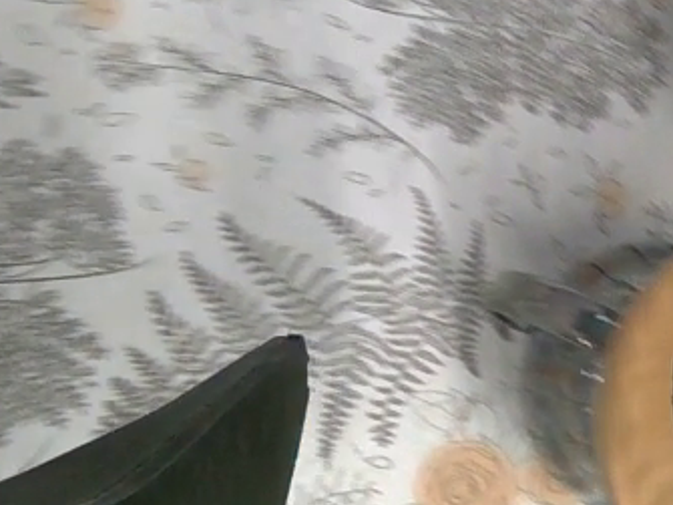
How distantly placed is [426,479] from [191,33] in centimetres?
18.9

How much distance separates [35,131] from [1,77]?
2.1 centimetres

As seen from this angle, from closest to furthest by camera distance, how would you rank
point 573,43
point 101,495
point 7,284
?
point 101,495 < point 7,284 < point 573,43

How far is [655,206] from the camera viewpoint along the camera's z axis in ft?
1.14

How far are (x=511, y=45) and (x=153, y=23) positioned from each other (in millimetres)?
135

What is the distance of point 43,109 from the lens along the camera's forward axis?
324 millimetres

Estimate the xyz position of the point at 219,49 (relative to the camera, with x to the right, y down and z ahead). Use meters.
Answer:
(-0.041, -0.074, 0.329)

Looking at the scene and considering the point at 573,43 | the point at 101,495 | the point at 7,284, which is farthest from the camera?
the point at 573,43

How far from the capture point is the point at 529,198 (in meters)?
0.34

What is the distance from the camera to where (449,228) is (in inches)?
13.30

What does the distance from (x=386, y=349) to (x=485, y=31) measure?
131mm

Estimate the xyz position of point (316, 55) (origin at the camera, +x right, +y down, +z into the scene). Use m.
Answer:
(-0.006, -0.074, 0.333)

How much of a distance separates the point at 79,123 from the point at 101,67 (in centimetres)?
2.1

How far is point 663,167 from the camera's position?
347 millimetres

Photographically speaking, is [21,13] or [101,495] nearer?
[101,495]

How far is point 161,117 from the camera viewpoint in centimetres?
32.7

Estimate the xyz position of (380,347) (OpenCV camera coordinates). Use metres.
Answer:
(0.018, 0.036, 0.335)

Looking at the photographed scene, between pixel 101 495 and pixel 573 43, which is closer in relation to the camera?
pixel 101 495

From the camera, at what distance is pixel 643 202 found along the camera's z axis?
13.63 inches

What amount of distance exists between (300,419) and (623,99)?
0.809 ft

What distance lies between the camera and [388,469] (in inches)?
13.19

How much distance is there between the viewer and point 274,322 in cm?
33.1
